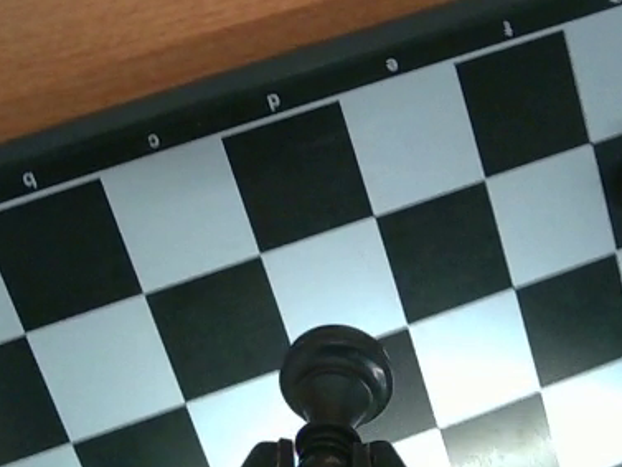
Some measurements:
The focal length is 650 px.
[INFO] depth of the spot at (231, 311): 17 cm
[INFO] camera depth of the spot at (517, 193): 17 cm
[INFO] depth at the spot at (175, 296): 17 cm
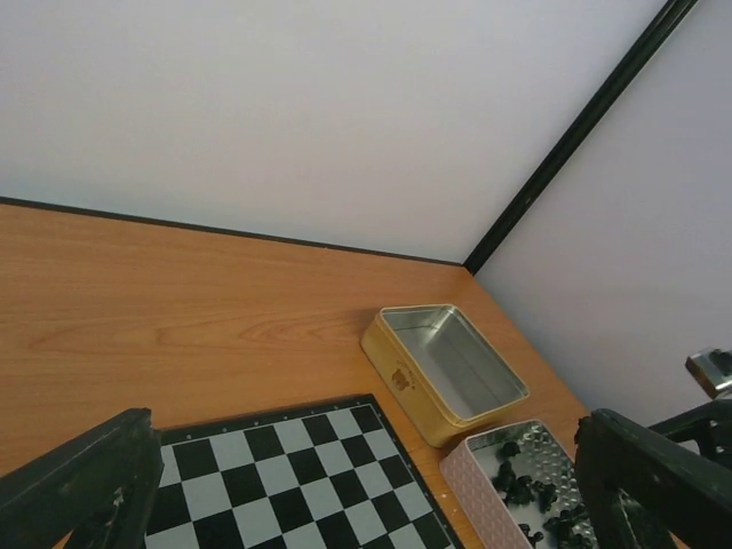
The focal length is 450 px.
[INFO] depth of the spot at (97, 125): 52 cm
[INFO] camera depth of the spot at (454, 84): 70 cm
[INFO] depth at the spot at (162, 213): 64 cm
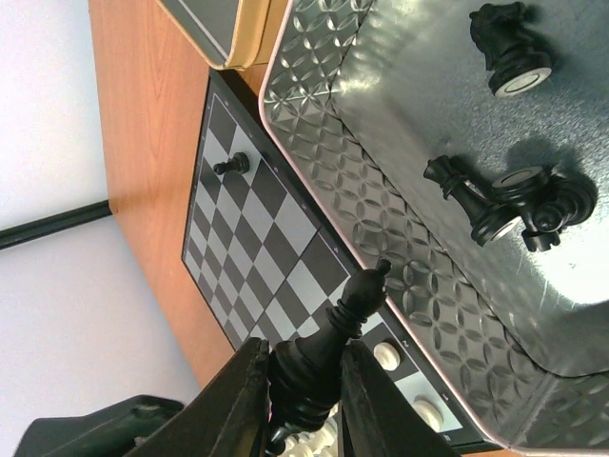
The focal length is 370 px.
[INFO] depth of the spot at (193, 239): 41 cm
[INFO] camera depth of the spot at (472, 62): 14 cm
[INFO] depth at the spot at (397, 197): 18 cm
